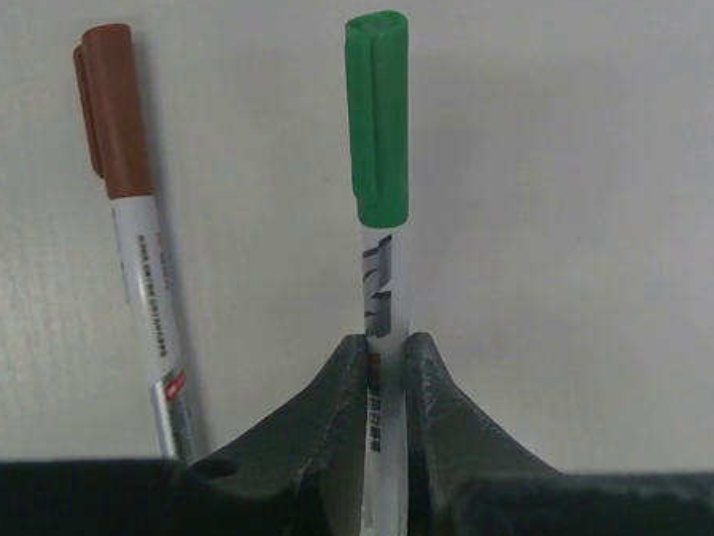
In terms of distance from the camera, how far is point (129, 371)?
0.17 metres

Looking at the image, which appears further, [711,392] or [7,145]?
[711,392]

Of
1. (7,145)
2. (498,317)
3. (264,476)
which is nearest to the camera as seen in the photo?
(264,476)

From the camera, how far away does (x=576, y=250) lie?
0.19m

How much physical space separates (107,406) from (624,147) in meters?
0.17

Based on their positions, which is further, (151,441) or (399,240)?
(151,441)

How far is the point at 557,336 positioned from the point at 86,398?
0.13m

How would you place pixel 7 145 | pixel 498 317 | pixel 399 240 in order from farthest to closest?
1. pixel 498 317
2. pixel 7 145
3. pixel 399 240

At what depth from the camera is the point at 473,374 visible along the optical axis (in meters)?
0.18

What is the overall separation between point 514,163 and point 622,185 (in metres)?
0.04

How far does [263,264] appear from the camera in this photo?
170 mm

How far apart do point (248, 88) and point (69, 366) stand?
84 mm

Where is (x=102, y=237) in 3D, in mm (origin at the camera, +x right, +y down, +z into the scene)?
(-64, -8, 163)

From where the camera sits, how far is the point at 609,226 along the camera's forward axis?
0.19 metres

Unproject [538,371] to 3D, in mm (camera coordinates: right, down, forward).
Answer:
(56, 32, 188)

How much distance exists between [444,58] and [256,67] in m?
0.05

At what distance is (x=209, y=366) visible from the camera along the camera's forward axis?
0.17 meters

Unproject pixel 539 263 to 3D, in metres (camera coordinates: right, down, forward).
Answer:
(0.056, -0.001, 0.186)

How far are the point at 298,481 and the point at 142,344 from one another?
10.2 centimetres

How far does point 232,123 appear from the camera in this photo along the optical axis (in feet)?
0.55

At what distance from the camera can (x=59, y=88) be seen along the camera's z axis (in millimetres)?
159

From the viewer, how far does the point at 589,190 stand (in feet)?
0.61
